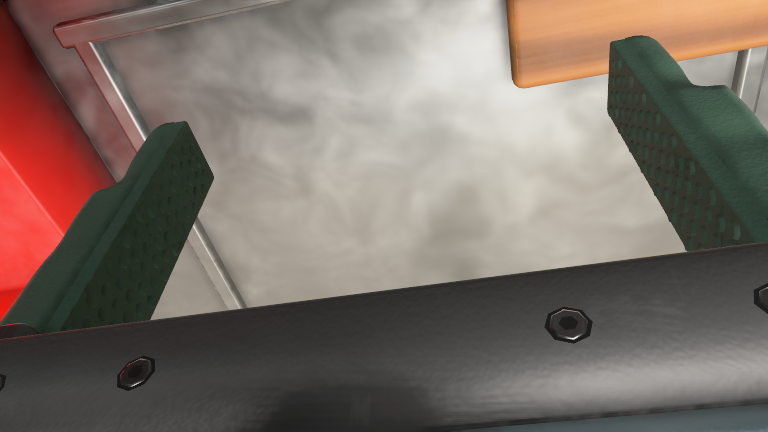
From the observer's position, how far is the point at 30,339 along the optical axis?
0.08 m

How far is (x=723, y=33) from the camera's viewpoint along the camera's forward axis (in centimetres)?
37.5

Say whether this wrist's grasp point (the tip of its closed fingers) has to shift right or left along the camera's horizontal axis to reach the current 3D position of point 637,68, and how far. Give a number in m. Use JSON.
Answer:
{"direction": "right", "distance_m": 0.053}

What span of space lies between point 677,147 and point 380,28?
0.34 m

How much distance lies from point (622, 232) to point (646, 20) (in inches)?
8.57

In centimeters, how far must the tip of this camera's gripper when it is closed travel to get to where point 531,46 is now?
27.0

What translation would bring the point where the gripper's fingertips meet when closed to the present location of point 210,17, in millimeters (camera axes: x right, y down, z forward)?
(-126, -115, 248)

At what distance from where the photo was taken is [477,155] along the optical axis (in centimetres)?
47.5

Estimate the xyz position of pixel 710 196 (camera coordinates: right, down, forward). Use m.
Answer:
(0.053, -0.003, 0.090)

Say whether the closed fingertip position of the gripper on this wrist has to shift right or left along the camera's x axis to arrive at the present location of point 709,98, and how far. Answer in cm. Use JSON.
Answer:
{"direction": "right", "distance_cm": 6.0}

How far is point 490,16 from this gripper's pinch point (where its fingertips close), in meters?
0.28

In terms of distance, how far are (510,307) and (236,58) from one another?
40.7 cm

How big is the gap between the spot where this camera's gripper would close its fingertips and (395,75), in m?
0.29

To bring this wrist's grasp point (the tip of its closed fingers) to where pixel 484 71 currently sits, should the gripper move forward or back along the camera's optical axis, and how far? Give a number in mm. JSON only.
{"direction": "forward", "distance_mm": 277}

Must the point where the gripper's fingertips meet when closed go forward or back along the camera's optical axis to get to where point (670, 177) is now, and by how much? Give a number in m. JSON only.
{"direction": "back", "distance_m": 0.042}

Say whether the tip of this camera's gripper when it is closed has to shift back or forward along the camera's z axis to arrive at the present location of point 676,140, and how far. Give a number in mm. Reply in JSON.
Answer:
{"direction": "back", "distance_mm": 48}

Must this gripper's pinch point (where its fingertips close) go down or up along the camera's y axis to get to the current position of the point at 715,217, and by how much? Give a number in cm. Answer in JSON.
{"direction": "down", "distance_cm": 2.7}

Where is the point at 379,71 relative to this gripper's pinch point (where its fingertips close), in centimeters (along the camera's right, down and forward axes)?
(-0.6, -8.4, 27.9)

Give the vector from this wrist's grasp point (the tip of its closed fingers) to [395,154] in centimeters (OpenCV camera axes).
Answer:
(0.7, -2.6, 32.7)

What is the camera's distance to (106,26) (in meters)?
0.40
